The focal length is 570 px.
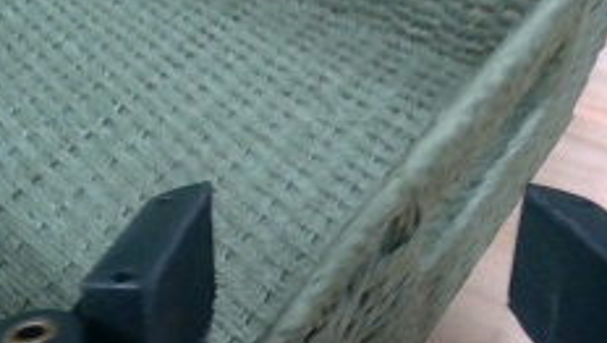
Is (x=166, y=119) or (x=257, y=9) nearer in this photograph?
(x=166, y=119)

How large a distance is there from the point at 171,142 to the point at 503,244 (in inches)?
6.17

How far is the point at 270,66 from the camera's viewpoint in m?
0.304

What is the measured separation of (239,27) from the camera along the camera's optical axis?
32.9cm

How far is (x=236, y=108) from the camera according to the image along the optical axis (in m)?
0.285

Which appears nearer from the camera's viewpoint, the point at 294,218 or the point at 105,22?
the point at 294,218

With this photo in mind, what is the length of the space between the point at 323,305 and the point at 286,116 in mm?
205

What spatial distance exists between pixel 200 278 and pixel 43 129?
22.3cm

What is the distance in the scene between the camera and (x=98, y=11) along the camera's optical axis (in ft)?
1.138

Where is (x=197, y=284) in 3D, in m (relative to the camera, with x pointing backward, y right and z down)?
(-0.094, -0.018, 0.019)

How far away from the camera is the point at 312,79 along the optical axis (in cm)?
29.5

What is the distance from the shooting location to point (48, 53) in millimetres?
323

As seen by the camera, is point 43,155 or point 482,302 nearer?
point 482,302

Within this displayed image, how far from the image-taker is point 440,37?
11.96 inches

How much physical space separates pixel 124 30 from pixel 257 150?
12.9cm

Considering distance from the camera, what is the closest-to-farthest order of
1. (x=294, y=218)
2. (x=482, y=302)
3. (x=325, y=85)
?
1. (x=482, y=302)
2. (x=294, y=218)
3. (x=325, y=85)

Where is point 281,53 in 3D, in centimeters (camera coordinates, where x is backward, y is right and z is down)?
(-31.0, -1.2, -6.3)

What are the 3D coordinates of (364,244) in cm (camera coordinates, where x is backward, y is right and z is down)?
(-8.4, 0.9, 1.1)

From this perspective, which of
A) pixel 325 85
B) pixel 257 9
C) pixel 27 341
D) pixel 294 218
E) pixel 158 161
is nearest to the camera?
pixel 27 341

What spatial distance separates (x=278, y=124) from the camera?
275 millimetres

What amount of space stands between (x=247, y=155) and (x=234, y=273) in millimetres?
62

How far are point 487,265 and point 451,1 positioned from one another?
142 millimetres

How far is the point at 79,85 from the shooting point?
30.5 cm
